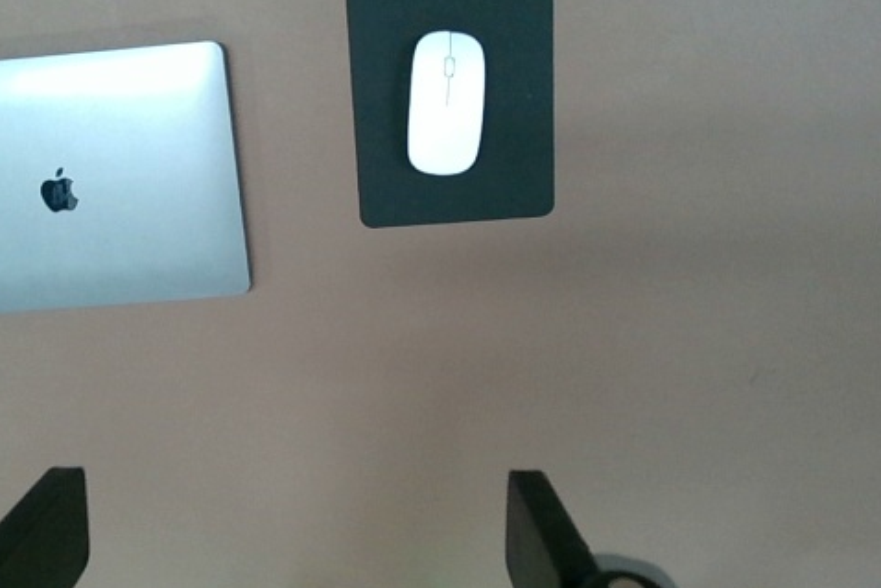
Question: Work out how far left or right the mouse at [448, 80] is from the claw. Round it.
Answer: My estimate is 9 centimetres to the right.

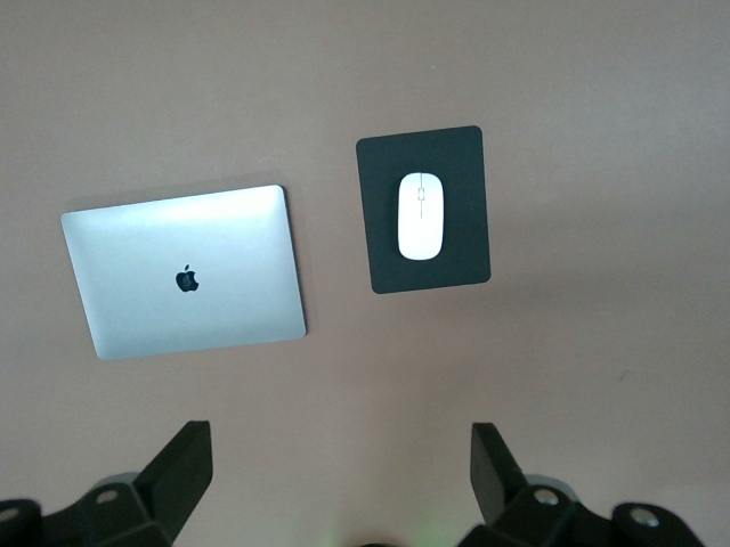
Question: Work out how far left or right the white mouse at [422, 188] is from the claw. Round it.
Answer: My estimate is 8 centimetres to the right.

